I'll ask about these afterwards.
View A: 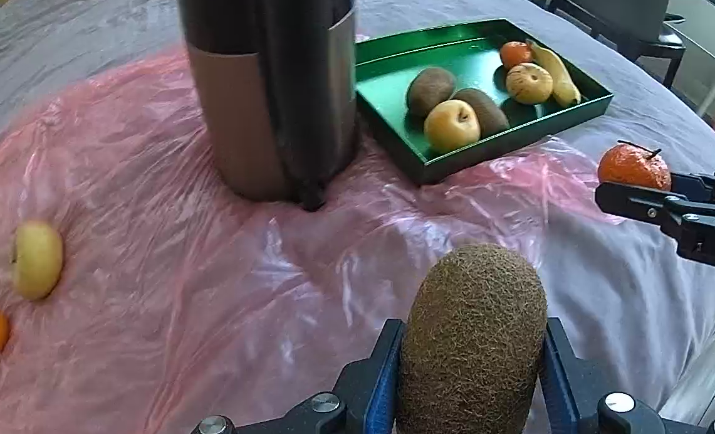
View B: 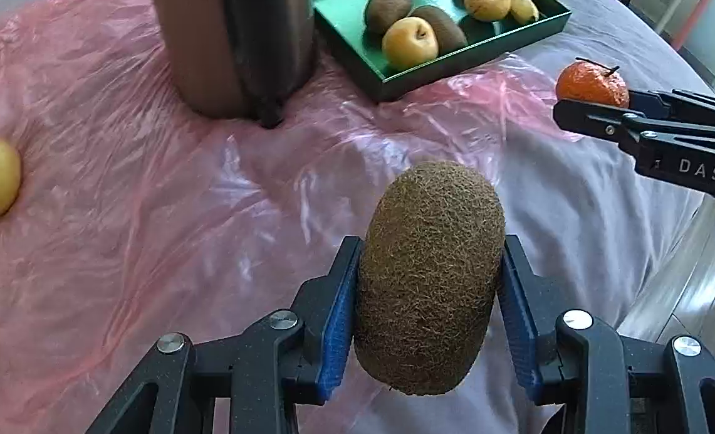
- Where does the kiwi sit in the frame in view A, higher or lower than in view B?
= lower
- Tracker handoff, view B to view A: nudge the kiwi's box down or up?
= down
